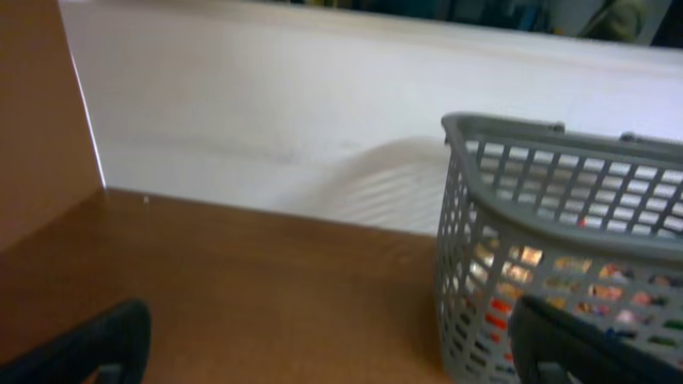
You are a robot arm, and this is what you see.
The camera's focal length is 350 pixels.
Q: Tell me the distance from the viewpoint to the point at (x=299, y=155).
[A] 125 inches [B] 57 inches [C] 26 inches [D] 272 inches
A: C
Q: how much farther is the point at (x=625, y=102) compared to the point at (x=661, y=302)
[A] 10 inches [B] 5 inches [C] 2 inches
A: A
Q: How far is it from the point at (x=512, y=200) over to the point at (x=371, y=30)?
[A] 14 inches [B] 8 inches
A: A
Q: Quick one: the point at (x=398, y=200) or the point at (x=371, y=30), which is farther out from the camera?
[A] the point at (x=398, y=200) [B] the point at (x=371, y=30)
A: A
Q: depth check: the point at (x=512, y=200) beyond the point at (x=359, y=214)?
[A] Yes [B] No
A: B
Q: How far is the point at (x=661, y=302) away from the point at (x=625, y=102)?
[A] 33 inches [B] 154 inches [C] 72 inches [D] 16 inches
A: D
